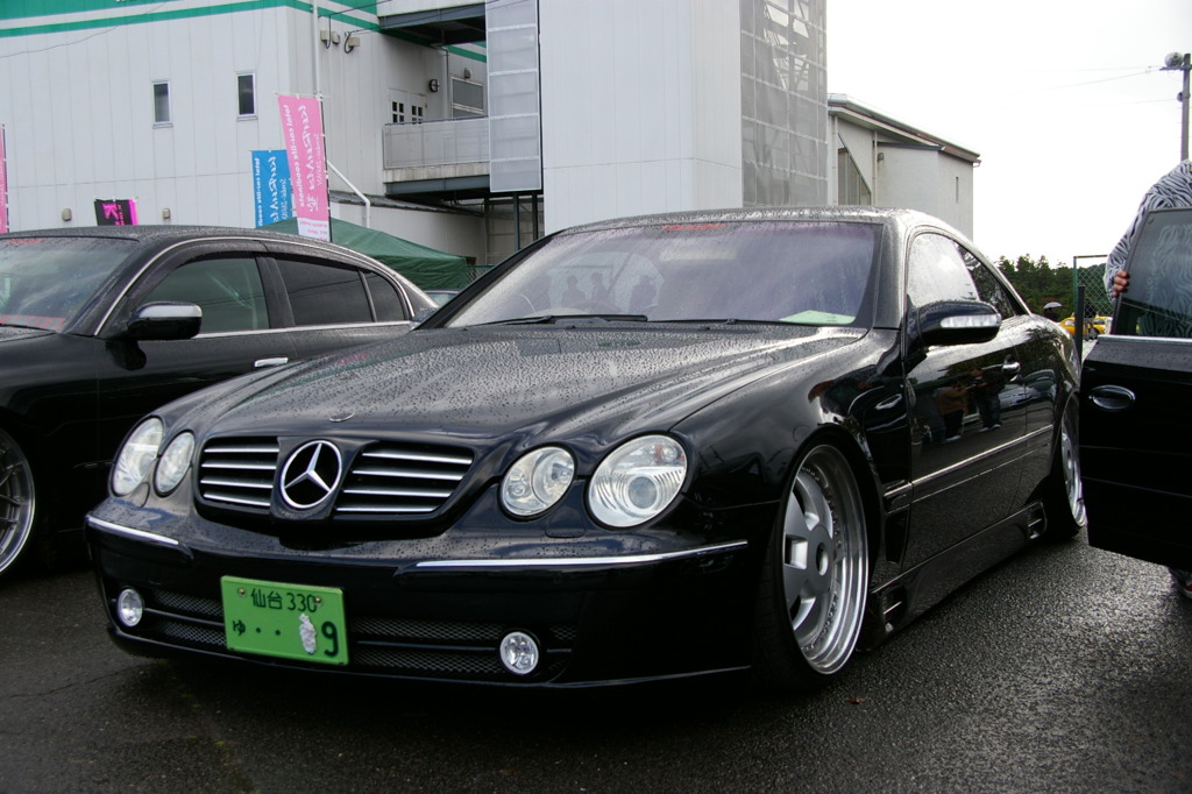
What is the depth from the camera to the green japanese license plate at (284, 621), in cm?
303.7
